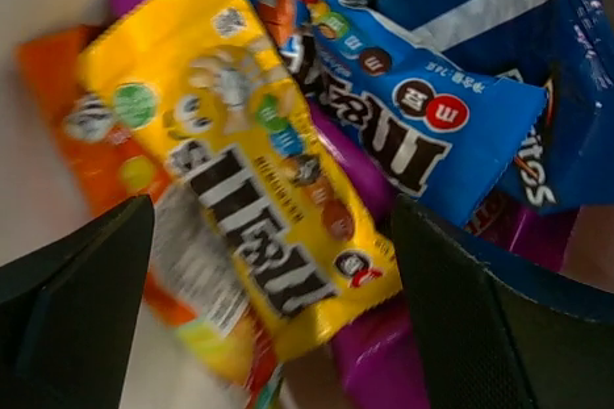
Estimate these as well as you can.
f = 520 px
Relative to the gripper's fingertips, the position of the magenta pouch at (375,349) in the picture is lower.
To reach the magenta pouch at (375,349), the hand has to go right.
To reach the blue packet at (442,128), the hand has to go right.
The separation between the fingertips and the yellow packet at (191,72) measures 1.8 inches.
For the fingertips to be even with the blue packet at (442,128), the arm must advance 0.7 inches.
